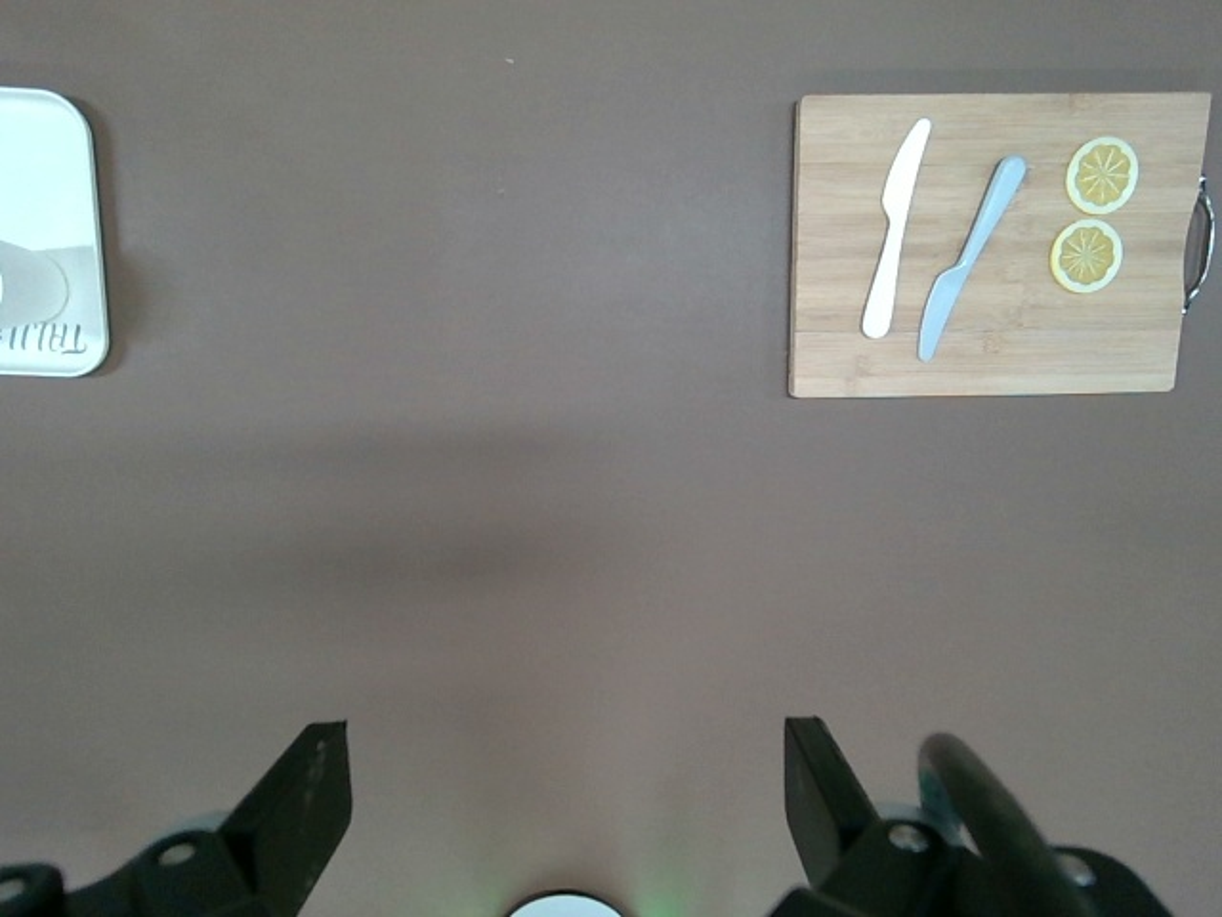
How wide does the wooden cutting board at (1024, 335) measure?
Roughly 33.0 cm

I'd like the distance from the camera to the wooden cutting board at (1024, 335).
Roughly 61.9 cm

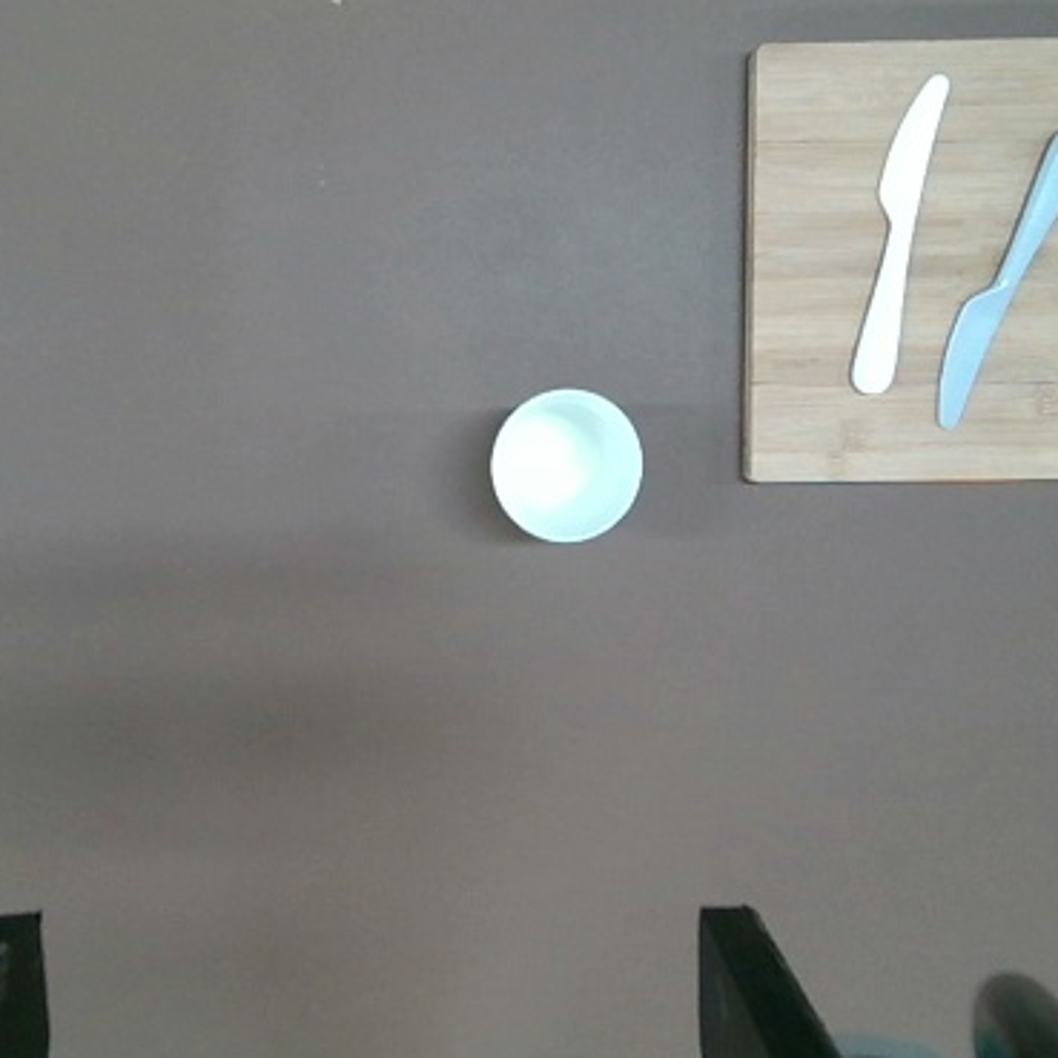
How wide does the white cup at (569, 448) measure?
Roughly 7.9 cm

I'd like the distance from the camera to the white cup at (569, 448).
Roughly 61.4 cm

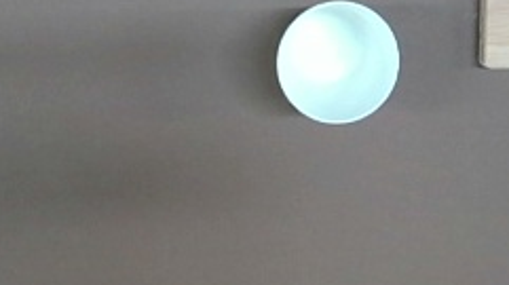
I'd like the distance from the camera to the white cup at (336, 64).
Roughly 56.6 cm

